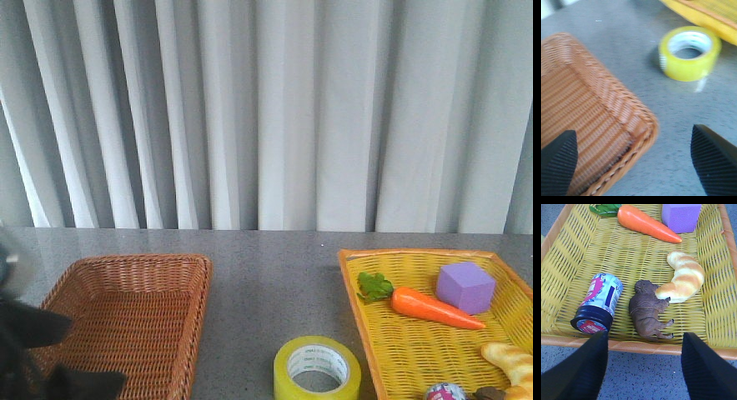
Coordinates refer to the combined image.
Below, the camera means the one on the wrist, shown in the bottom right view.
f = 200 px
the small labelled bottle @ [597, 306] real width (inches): 1.7
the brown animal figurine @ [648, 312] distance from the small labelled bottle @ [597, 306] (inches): 2.8
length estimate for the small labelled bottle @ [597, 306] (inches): 3.5
